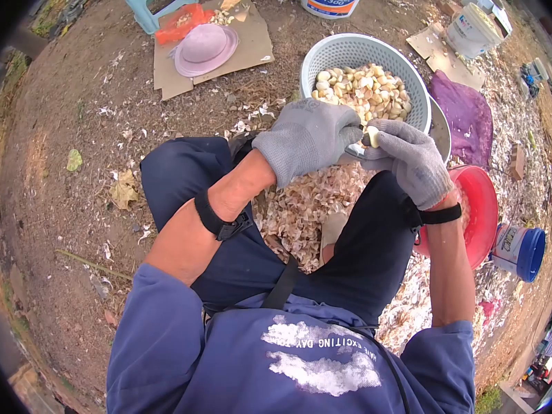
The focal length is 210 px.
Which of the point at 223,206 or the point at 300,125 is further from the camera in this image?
the point at 223,206

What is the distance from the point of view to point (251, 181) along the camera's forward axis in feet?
0.772

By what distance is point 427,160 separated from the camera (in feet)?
0.748

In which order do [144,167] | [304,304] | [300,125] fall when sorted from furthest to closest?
[304,304] → [144,167] → [300,125]

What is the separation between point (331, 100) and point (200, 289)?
468mm

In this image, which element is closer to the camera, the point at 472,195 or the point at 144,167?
the point at 144,167

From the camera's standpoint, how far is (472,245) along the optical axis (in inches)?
18.19

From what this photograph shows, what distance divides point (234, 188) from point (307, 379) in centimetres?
24.6

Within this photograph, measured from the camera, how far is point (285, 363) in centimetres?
20.4

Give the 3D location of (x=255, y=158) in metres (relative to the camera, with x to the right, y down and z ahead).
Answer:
(-0.023, -0.055, 0.238)

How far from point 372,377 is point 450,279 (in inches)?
7.66

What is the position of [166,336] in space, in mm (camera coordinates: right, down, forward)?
(-123, 141, 180)

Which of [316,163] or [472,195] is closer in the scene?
[316,163]

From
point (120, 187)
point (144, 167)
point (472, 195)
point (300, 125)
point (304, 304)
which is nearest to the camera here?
point (300, 125)

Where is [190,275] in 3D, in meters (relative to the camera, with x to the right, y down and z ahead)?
(-0.120, 0.094, 0.270)

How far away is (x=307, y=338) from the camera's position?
0.809ft

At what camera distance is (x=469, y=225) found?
0.503 metres

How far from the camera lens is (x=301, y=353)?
0.759 ft

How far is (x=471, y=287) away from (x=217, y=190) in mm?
408

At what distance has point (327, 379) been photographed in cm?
19.3

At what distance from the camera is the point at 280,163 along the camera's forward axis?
8.84 inches

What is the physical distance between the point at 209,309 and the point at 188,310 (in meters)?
0.167

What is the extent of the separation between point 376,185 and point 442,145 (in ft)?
2.136
